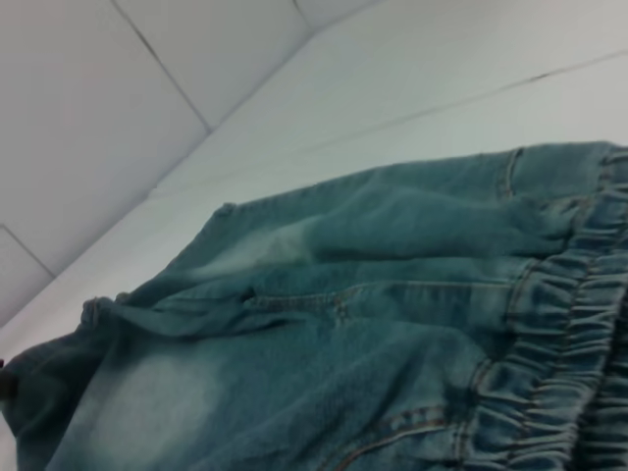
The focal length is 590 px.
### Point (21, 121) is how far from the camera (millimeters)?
Estimated at 899 mm.

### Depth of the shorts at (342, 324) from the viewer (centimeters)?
About 34.3 cm from the camera.

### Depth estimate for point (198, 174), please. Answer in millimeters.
About 925 mm from the camera.

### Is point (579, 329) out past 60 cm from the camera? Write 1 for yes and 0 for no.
0

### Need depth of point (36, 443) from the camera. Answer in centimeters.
Somewhere near 46.9 cm.

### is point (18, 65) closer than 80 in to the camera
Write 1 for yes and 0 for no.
1

